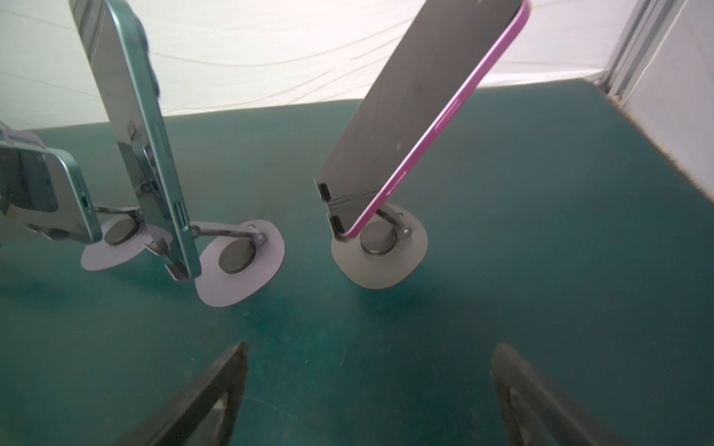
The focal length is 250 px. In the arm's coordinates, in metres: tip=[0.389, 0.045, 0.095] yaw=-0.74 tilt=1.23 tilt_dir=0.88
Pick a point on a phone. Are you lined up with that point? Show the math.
Phone: at (459, 34)
Spot straight below the gripper: (384, 401)
Gap right in the image ≈ 0.054 m
Gap up in the image ≈ 0.119 m
Image right, in the arm's axes = (cos(yaw), sin(yaw)) = (cos(-0.74), sin(-0.74)) = (0.738, -0.674)
Image up, in the arm's axes = (-sin(yaw), cos(yaw)) = (0.674, 0.738)
Move = gap right × image right + gap up × image up = 0.054 × (0.738, -0.674) + 0.119 × (0.674, 0.738) = (0.120, 0.051) m
Goal = tip + move = (0.389, 0.045) + (0.120, 0.051) = (0.509, 0.096) m
Distance to move = √(0.120² + 0.051²) = 0.130 m
Lined up (within 0.02 m)? 0.130 ≥ 0.02, so no
